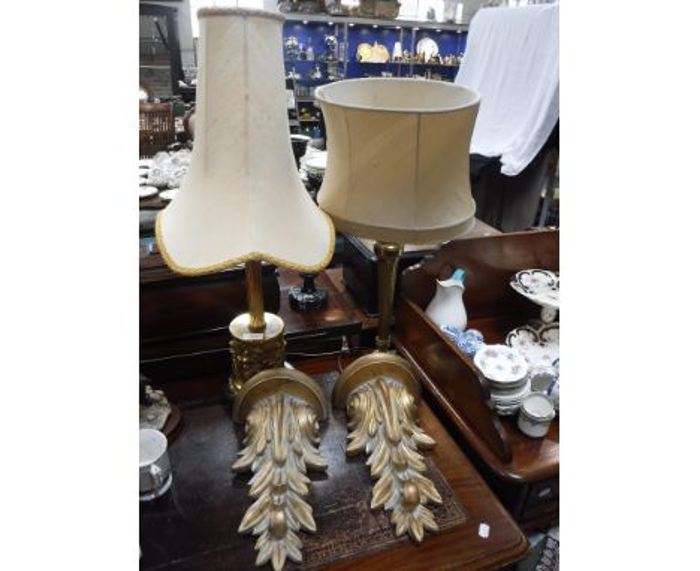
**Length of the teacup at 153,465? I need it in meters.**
0.12 m

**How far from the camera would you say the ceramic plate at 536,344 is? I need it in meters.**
1.58 m

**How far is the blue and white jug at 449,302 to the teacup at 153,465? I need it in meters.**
0.82 m

